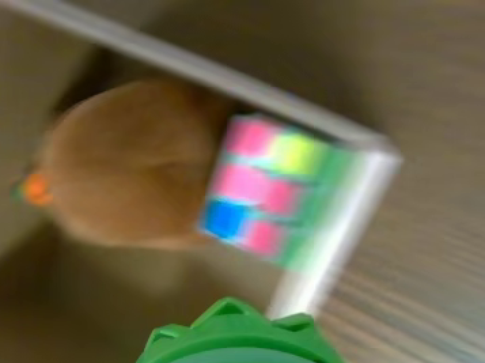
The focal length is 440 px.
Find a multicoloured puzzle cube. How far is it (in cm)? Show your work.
Position in the image: (279, 171)
Endpoints: (247, 249), (297, 128)
Apparent span = sqrt((297 - 247)^2 + (249 - 128)^2) = 131 px
Real span ≈ 5.7 cm
Depth = focal length * real span / apparent span = 440 * 5.7 / 131 = 19.1 cm
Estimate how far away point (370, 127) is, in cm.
22.9
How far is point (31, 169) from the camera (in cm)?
26.1
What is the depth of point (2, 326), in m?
0.281
